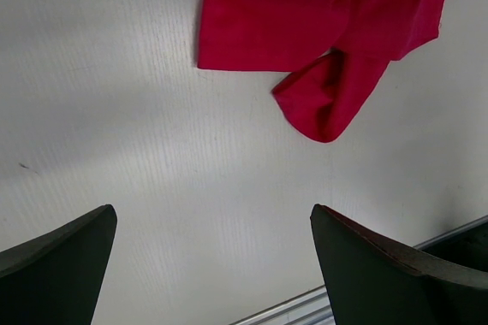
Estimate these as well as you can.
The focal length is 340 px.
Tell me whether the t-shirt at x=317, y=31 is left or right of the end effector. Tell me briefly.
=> The t-shirt at x=317, y=31 is positioned to the gripper's right.
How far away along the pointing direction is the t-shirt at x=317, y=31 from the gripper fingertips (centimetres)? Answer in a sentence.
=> The forward distance from the fingertips along the gripper's axis to the t-shirt at x=317, y=31 is 17.8 cm.
